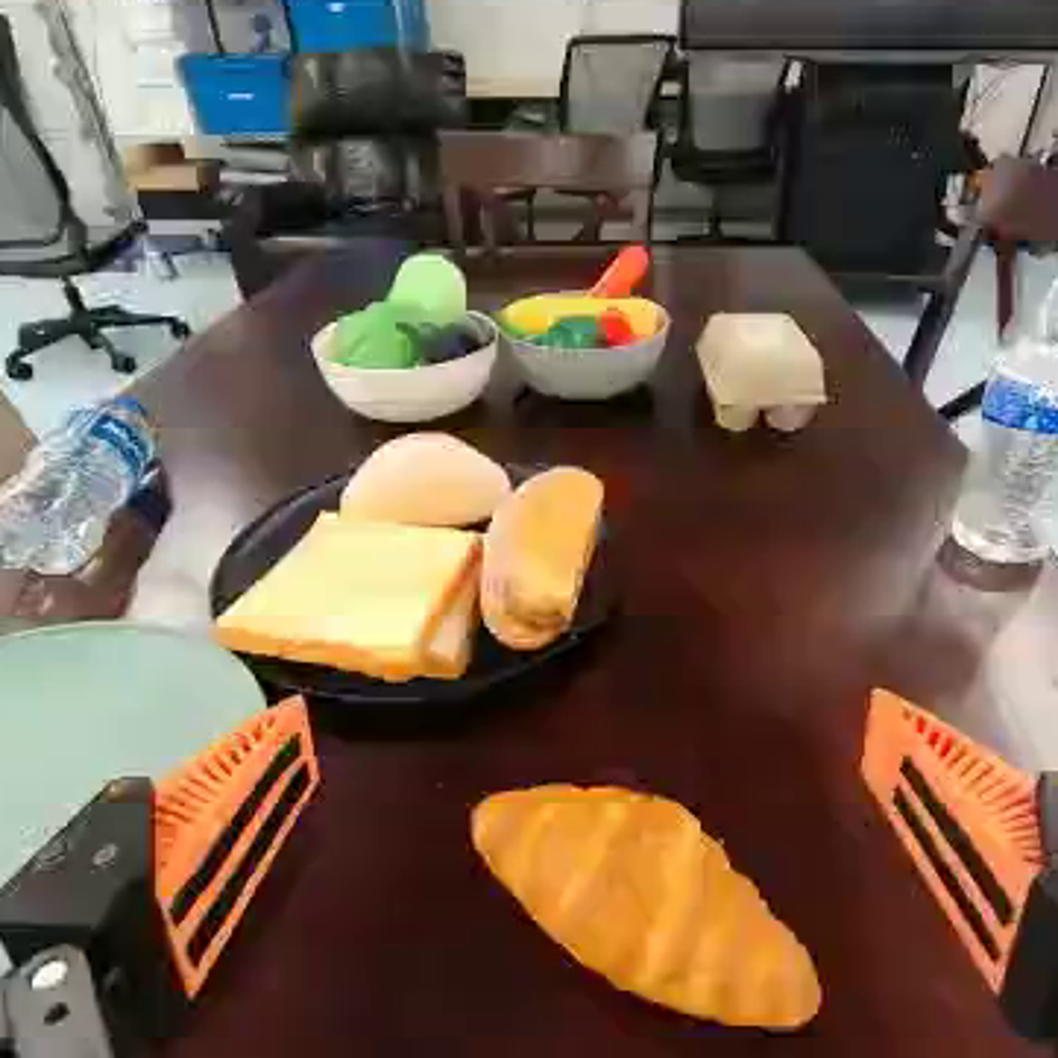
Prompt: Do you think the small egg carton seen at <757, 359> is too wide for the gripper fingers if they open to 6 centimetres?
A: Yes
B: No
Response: A

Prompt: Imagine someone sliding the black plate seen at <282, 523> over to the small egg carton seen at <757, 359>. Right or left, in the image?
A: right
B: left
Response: A

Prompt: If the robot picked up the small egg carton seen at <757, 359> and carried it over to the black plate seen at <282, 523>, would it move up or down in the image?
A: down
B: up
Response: A

